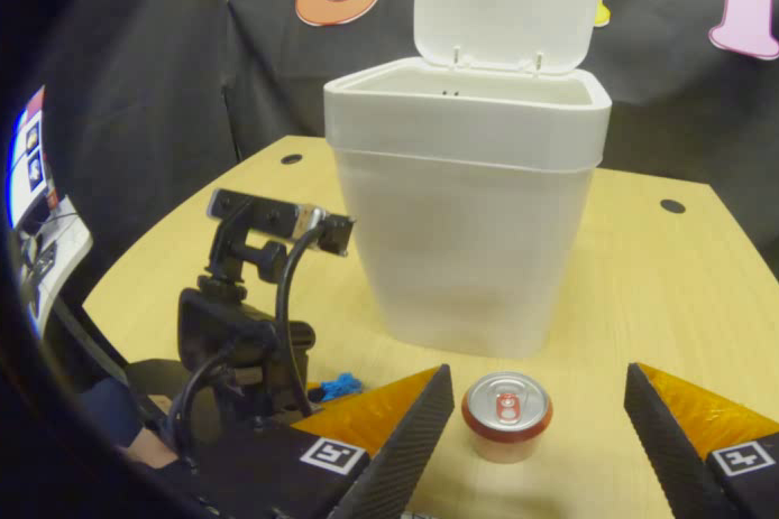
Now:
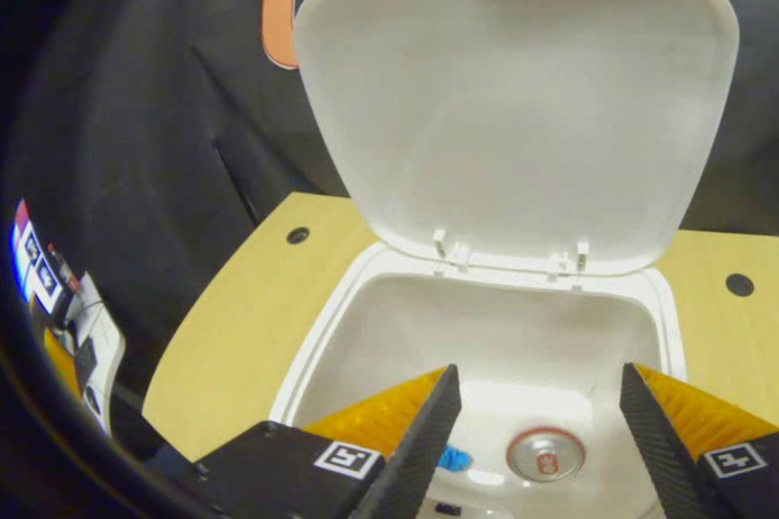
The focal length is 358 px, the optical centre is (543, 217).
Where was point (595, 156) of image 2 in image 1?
[540, 3]
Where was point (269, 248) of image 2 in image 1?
[262, 168]
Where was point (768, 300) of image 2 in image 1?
[696, 219]
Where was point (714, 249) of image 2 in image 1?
[646, 186]
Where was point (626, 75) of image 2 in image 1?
out of view
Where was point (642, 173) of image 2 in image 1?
[562, 12]
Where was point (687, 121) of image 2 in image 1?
out of view
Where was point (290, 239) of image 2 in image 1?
[283, 161]
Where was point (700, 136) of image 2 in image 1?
out of view
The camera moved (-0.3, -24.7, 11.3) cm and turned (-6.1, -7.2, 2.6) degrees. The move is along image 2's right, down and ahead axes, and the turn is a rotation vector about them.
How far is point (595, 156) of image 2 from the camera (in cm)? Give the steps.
Same point in image 1: (540, 3)
Lens distortion: too large to triangulate
Depth ≈ 16.1 cm
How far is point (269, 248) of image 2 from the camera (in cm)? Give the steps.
Same point in image 1: (262, 168)
Lens distortion: too large to triangulate
Depth ≈ 57.9 cm
